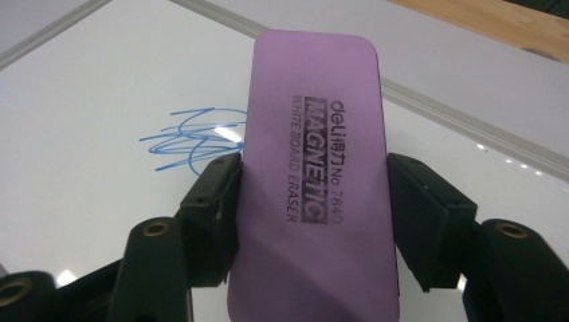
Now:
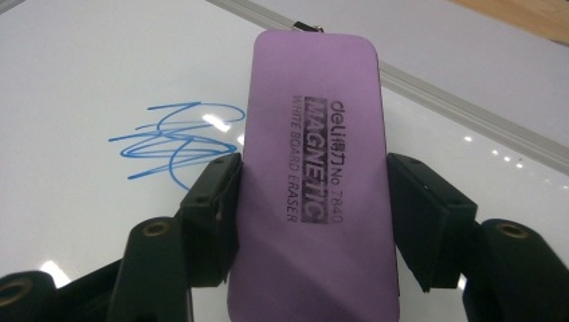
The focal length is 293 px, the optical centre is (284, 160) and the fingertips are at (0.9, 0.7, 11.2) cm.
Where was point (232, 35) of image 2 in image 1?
[239, 51]
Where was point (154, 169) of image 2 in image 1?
[178, 163]
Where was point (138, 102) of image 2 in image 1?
[162, 108]
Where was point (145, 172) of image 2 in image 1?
[170, 165]
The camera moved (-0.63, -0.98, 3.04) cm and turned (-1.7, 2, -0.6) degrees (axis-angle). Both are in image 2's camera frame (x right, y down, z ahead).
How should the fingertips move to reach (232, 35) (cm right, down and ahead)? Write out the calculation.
Match in image 1: (239, 51)
Lens distortion: small
With the camera's turn undone = (239, 51) rotated by (1.7, -2, 0.6) degrees = (229, 40)
Shift in y = 40 - 35 = 5 px, too small to triangulate
Depth ≈ 20.8 cm
Right of the camera = (x - centre x) × depth / focal length = (232 - 284) × 20.8 / 293 = -3.7 cm
Down from the camera = (y - centre y) × depth / focal length = (35 - 160) × 20.8 / 293 = -8.9 cm
Offset = (right, down, depth) - fingertips = (-3.7, -8.9, 20.8) - (0.9, 0.7, 11.2) = (-4.6, -9.6, 9.6) cm
Between the fingers? no
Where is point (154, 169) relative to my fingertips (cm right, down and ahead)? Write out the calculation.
Match in image 1: (178, 163)
Lens distortion: small
With the camera's turn undone = (178, 163) rotated by (1.7, -2, 0.6) degrees = (166, 153)
Shift in y = 153 - 169 = -16 px
Pixels from centre = 153 - 160 = -7 px
Depth = (focal length × move down - pixels from centre × move ahead) / shift = (293 × (-0.98) - (-7) × 3.04) / (-16) = (-287.14 - (-21.28)) / (-16) = -265.86 / (-16) = 16.6 cm
Right of the camera = (x - centre x) × depth / focal length = (154 - 284) × 16.6 / 293 = -7.4 cm
Down from the camera = (y - centre y) × depth / focal length = (169 - 160) × 16.6 / 293 = 0.5 cm
Offset = (right, down, depth) - fingertips = (-7.4, 0.5, 16.6) - (0.9, 0.7, 11.2) = (-8.3, -0.2, 5.4) cm
Between the fingers? no
